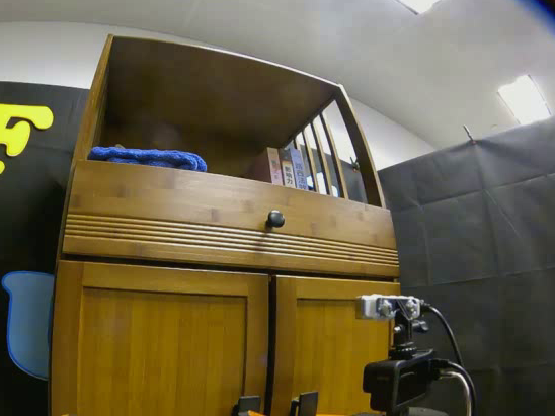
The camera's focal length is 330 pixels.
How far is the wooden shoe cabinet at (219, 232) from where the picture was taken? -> 42.8 cm
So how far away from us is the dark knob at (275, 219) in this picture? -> 46.6 cm
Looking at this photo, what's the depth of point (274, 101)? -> 87.6 cm
